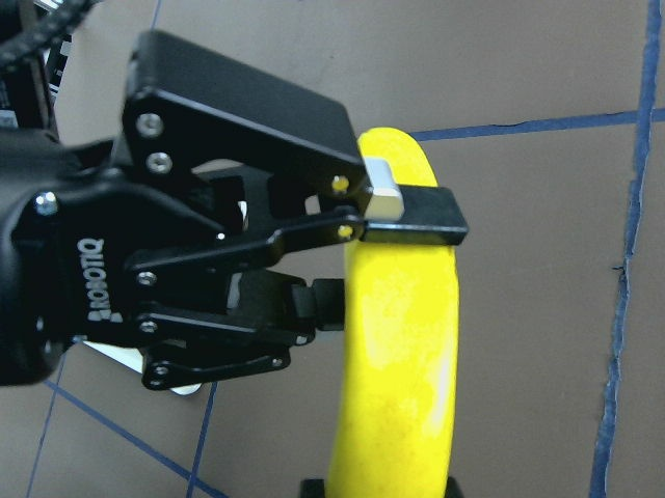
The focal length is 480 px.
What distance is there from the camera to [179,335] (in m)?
0.15

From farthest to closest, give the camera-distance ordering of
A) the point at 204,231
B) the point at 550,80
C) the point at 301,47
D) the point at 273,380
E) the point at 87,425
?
the point at 87,425, the point at 301,47, the point at 273,380, the point at 550,80, the point at 204,231

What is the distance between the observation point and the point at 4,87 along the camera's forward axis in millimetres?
178

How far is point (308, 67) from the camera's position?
58.5 centimetres

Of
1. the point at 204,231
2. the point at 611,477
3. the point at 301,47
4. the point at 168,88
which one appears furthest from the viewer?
the point at 301,47

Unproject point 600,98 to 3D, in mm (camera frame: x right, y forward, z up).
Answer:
(202, 364, 113)

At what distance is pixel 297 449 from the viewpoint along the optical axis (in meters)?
0.47

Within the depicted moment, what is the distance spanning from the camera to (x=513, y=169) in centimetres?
39.4

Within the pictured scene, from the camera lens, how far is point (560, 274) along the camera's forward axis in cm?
35.4

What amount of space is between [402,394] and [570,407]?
261mm

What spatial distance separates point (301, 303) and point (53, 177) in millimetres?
88

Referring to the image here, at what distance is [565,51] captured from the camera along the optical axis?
1.275 ft

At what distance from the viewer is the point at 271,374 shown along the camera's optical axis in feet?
1.67

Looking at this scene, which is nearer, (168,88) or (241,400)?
(168,88)

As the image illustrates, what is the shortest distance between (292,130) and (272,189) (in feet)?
0.11

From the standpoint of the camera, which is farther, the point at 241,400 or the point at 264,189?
the point at 241,400

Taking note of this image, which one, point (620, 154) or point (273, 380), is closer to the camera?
point (620, 154)

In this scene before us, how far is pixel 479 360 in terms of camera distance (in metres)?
0.38

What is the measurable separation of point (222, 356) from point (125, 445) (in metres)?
0.58

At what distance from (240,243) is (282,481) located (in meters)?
0.41

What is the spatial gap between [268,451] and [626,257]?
0.37 metres

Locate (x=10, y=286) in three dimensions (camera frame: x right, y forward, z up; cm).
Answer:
(-7.8, 11.5, -1.0)

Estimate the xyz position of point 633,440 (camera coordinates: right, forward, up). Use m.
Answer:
(0.190, 0.304, -0.123)
